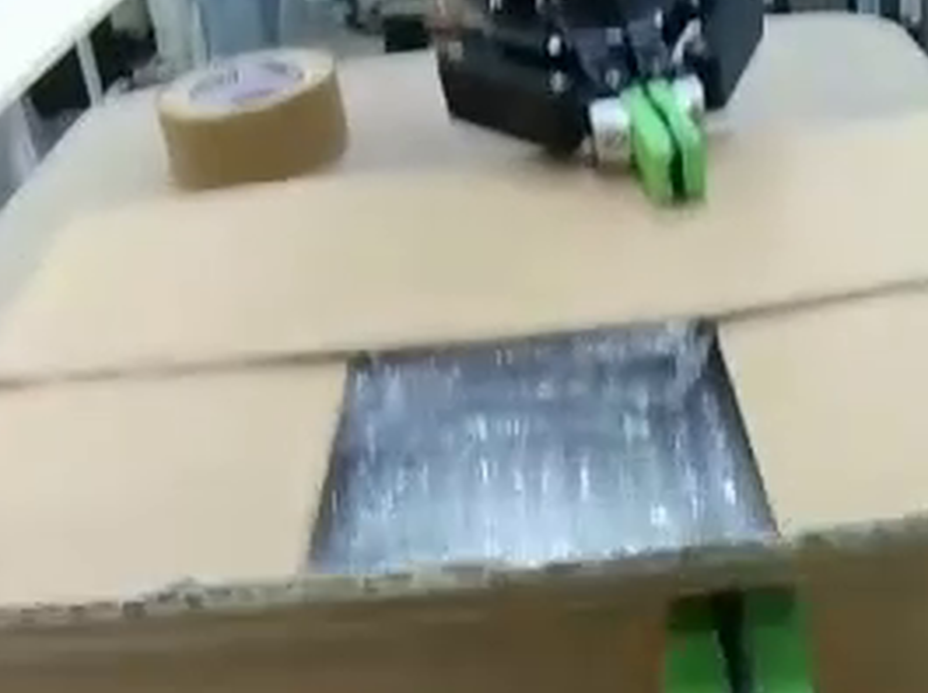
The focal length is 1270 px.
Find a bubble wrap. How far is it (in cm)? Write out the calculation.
Location: (579, 449)
Edges: (332, 475), (739, 430)
Size in pixels = √((739 − 332)² + (475 − 430)²) = 409 px
Physical size ≈ 9.9 cm
Distance = focal length × physical size ÷ size in pixels = 1270 × 9.9 ÷ 409 = 30.7 cm
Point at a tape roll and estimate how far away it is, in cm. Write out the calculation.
Location: (253, 117)
Edges: (164, 140), (342, 99)
Size in pixels = √((342 − 164)² + (140 − 99)²) = 183 px
Physical size ≈ 11.0 cm
Distance = focal length × physical size ÷ size in pixels = 1270 × 11.0 ÷ 183 = 76.3 cm
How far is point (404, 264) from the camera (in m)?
0.391
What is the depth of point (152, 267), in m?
0.405
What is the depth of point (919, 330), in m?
0.334
